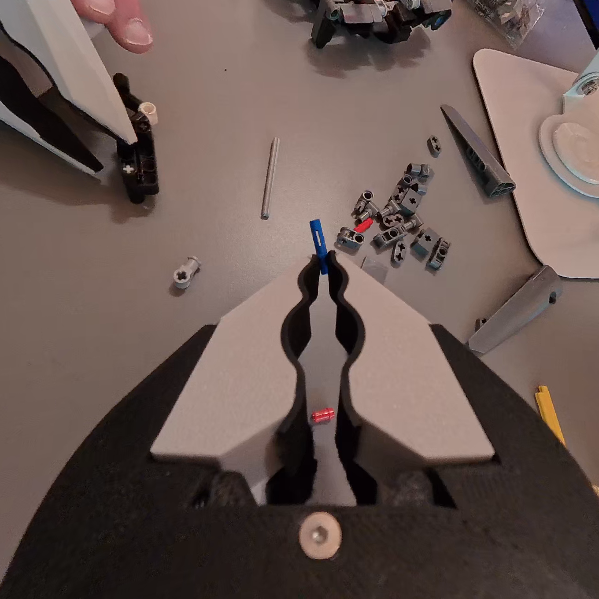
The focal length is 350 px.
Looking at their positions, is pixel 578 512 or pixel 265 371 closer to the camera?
pixel 578 512

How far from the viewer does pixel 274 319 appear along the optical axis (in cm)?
9.7

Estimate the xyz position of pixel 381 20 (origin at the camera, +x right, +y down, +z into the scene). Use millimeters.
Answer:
(58, -196, 239)

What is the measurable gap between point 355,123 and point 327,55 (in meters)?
0.063

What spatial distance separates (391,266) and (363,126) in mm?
107

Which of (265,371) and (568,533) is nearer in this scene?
(568,533)

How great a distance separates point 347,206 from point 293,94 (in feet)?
0.293

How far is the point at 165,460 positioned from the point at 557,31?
53.6 centimetres

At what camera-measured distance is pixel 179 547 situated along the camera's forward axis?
5.0 cm

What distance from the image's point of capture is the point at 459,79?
0.951ft

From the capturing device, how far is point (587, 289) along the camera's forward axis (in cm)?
24.9

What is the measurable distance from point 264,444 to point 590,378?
0.833 feet

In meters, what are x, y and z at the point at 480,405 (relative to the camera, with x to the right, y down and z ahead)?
(0.037, 0.022, 0.071)

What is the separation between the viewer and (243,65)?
0.234 meters

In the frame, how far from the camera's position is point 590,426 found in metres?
0.212

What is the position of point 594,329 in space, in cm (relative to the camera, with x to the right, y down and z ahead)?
(21.0, 2.0, 23.8)

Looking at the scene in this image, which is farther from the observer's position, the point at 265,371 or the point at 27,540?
the point at 265,371

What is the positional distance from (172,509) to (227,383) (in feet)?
0.085

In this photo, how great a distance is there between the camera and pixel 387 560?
0.155 ft

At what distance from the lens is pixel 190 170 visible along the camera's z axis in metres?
0.201

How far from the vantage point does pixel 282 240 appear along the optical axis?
20.1cm
